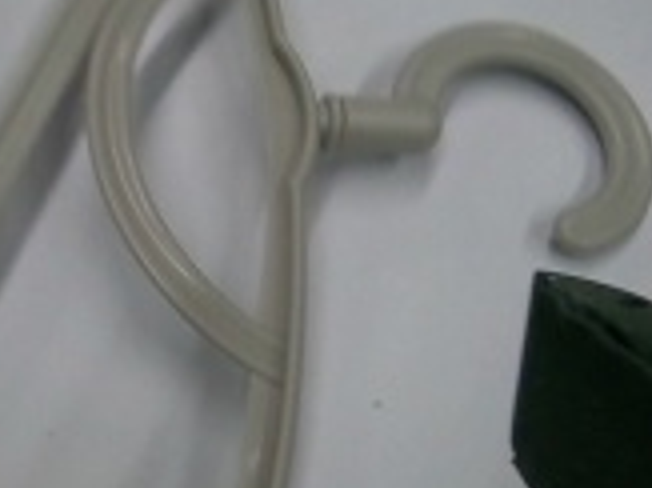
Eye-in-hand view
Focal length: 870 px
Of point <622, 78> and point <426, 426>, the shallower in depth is point <426, 426>.
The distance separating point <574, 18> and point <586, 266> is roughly 8 centimetres.
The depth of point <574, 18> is 25 centimetres.
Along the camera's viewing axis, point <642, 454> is 9 centimetres out.
